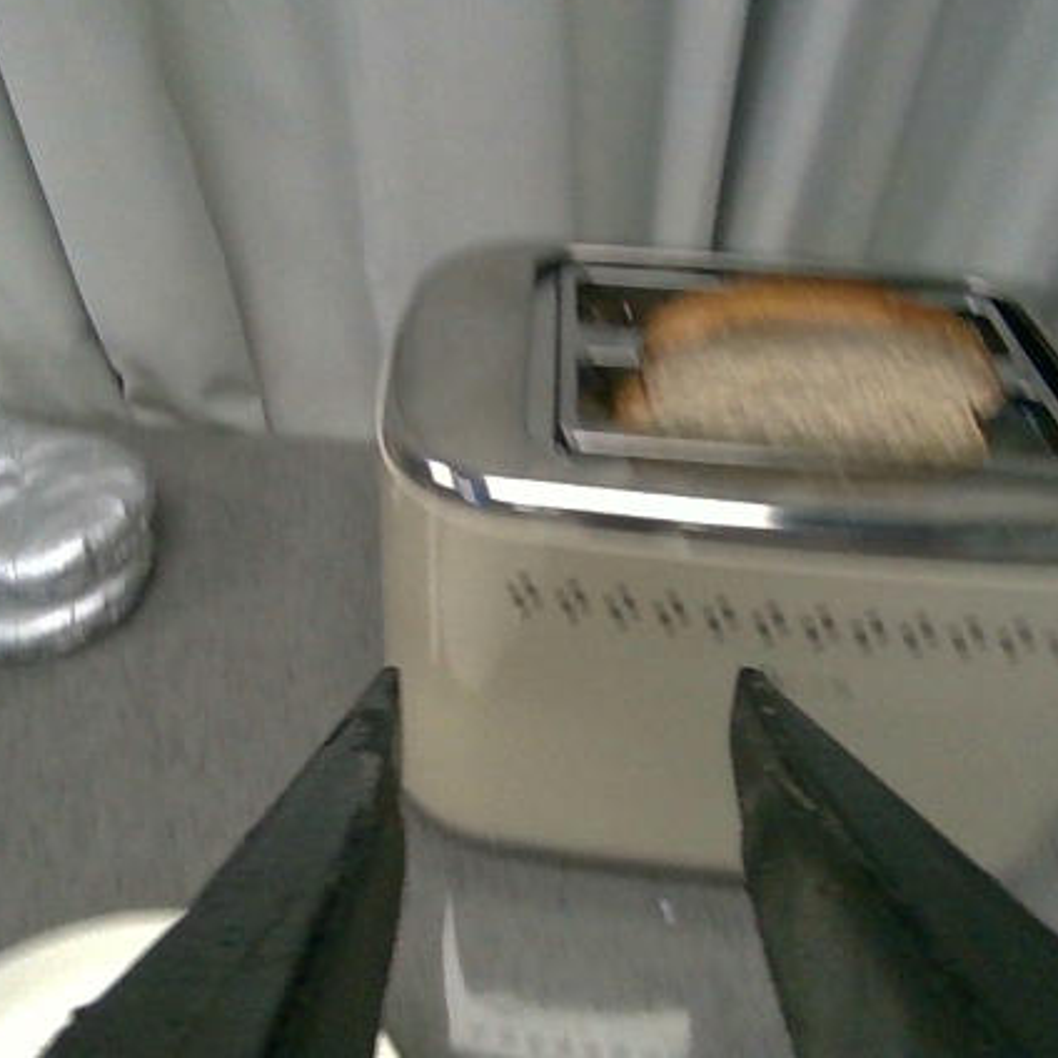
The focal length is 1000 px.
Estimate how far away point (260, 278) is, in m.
0.535
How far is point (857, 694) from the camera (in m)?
0.296
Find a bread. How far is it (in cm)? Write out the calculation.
Location: (849, 370)
Endpoints: (644, 340), (1002, 393)
Span in pixels = sqrt((1002 - 644)^2 + (393 - 340)^2) = 362 px
Actual span: about 10.5 cm
Depth = focal length * actual span / span in pixels = 1000 * 10.5 / 362 = 29.0 cm
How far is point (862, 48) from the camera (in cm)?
44.6
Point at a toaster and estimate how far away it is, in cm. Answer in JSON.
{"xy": [976, 622], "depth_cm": 27.7}
